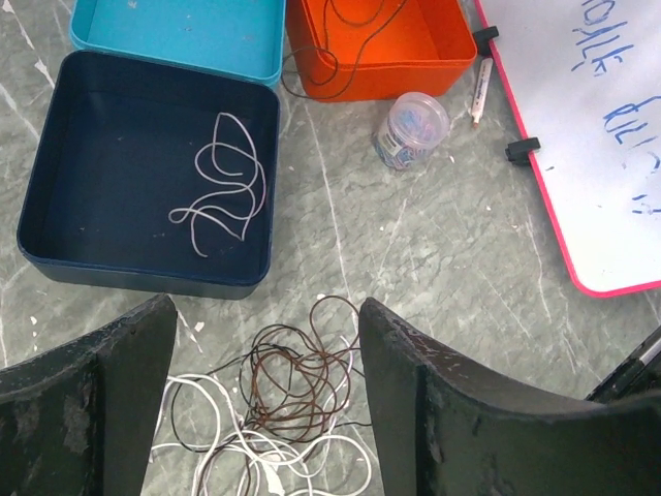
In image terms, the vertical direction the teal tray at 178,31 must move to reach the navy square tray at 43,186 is down.
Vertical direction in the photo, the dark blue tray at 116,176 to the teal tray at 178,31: up.
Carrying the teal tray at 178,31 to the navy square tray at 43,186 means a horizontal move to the left in the frame.
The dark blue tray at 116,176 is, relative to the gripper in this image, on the left.
